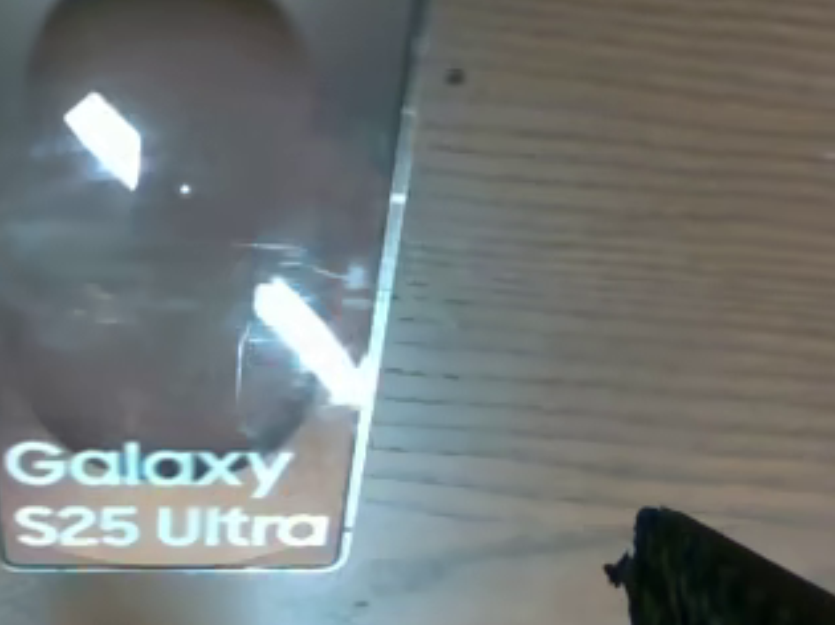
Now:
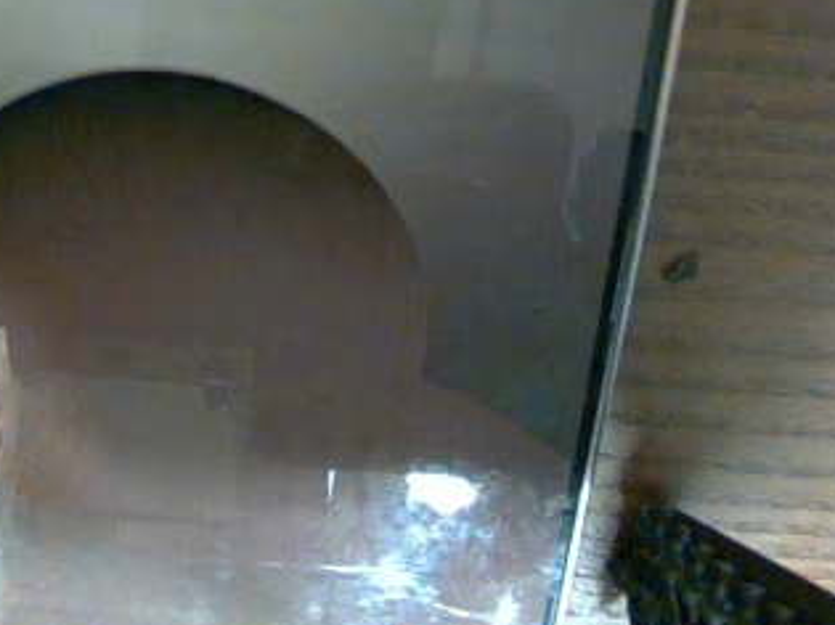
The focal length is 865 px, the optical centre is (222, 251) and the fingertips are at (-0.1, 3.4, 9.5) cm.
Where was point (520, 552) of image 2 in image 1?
[363, 234]
